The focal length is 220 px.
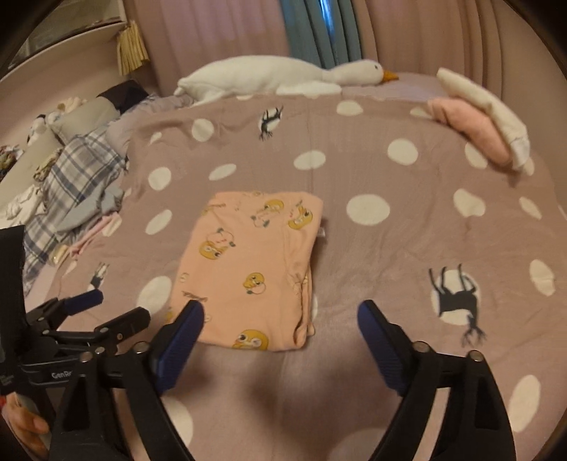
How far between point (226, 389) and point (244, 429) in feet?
0.151

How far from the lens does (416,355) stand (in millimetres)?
62

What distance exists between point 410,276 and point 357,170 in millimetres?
238

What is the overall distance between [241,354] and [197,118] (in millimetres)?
592

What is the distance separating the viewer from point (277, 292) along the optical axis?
225mm

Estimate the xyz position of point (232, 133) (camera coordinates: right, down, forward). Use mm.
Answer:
(-134, -296, 527)

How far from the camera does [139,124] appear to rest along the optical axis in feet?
1.779

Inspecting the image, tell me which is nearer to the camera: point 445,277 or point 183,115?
point 445,277

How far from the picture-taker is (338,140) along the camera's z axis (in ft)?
1.398

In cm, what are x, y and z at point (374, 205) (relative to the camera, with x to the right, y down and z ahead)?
(13.9, -5.8, 30.9)

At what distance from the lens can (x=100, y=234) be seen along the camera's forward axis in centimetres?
43.0

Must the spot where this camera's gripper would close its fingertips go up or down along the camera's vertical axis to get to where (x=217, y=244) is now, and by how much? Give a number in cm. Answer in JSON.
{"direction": "up", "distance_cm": 3.7}

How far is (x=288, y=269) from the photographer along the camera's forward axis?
0.773 feet

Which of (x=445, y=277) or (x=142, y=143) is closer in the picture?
(x=445, y=277)

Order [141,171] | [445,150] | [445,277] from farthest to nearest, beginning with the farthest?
[141,171], [445,150], [445,277]

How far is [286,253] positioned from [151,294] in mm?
209

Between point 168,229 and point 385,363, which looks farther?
point 168,229

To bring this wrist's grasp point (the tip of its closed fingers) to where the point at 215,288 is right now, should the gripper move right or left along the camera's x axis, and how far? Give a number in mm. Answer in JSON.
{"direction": "left", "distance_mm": 79}

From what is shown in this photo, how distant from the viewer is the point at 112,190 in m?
0.637

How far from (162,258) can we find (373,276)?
0.317 m

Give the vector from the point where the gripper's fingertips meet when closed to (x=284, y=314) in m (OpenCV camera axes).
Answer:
(0.001, 0.033, 0.079)

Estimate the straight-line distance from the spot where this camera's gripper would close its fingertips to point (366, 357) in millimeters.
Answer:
113

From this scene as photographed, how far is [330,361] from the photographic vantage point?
18.0cm

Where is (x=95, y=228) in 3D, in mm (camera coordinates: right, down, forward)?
(-510, -43, 435)

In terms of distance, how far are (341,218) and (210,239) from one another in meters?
0.185

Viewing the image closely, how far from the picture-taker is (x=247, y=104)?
522mm

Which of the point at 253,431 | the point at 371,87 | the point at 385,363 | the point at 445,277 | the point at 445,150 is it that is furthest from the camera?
the point at 371,87
